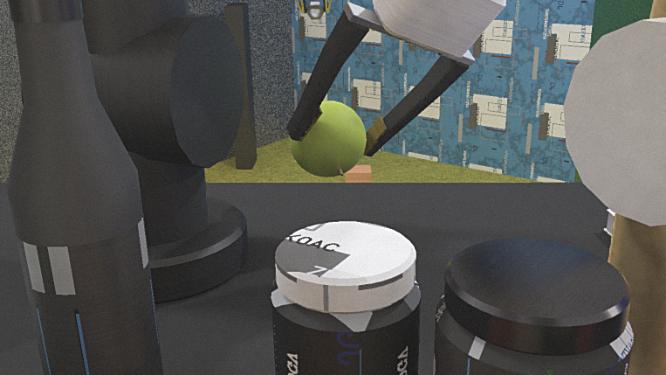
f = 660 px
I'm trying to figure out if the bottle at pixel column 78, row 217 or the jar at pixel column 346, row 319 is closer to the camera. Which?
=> the jar
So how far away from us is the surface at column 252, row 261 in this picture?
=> about 54.7 centimeters
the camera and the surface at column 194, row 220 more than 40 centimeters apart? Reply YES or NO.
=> YES
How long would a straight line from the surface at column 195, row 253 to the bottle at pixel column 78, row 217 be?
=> about 18.4 centimeters
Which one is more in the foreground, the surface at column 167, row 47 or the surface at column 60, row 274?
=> the surface at column 60, row 274
